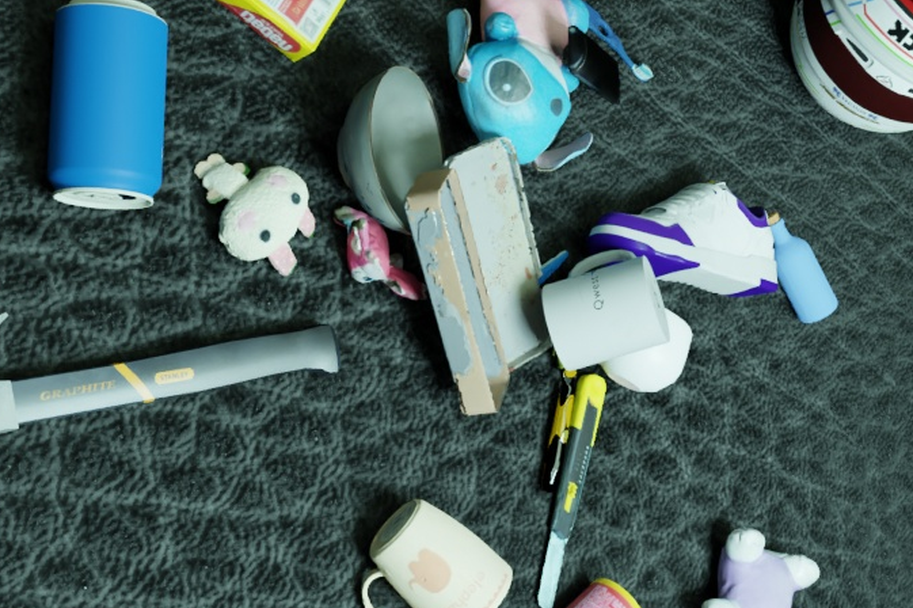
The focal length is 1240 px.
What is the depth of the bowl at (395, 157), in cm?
106.6
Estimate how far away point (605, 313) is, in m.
1.118
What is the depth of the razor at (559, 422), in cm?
119.4
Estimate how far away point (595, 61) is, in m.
1.183
